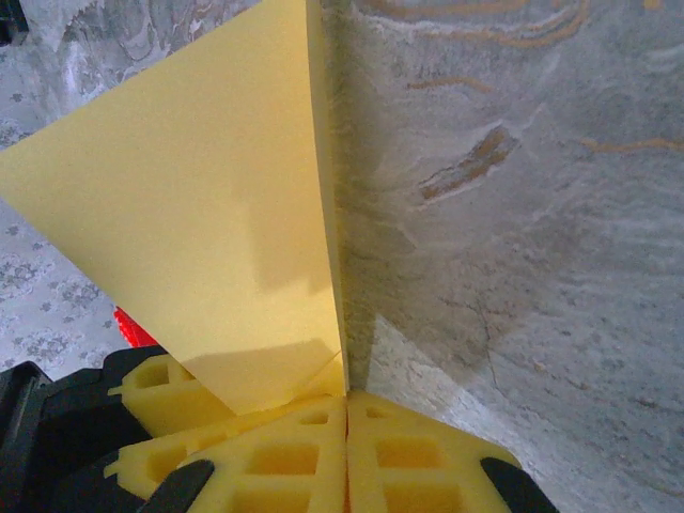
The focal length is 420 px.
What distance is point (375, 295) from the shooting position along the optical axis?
117mm

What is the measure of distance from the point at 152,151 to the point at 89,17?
0.688 feet

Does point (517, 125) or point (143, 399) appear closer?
point (517, 125)

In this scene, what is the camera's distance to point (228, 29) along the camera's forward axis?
3.28 inches

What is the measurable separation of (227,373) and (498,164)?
0.271 ft

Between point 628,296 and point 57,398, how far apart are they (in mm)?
147

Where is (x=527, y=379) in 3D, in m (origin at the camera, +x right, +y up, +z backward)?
(0.038, -0.026, -0.087)

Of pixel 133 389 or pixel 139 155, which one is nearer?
pixel 139 155

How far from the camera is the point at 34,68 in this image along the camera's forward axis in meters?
0.438

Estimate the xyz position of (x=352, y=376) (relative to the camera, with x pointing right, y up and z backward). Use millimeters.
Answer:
(3, -41, -142)

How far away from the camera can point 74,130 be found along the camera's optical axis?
0.086 meters

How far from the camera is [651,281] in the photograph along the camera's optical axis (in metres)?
0.063

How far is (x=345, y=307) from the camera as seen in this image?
0.131m

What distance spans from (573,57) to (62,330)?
2.376ft

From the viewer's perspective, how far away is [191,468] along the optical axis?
0.204ft

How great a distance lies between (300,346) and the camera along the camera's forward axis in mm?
103

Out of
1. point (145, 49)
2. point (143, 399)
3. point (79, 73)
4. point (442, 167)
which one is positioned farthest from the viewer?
point (79, 73)

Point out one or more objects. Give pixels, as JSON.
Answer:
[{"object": "red block", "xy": [130, 326]}]
